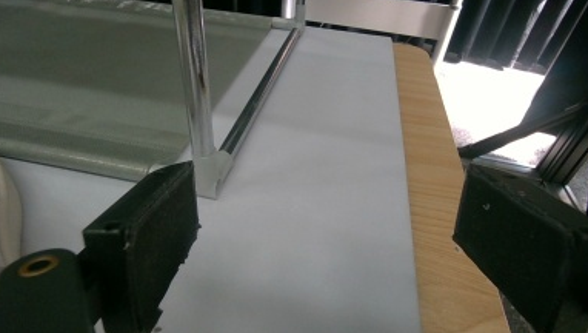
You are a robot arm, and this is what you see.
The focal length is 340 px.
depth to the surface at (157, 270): 7 cm.
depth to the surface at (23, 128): 20 cm.
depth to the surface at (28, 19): 34 cm.
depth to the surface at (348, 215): 17 cm.
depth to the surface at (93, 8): 37 cm.
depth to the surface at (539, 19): 155 cm.
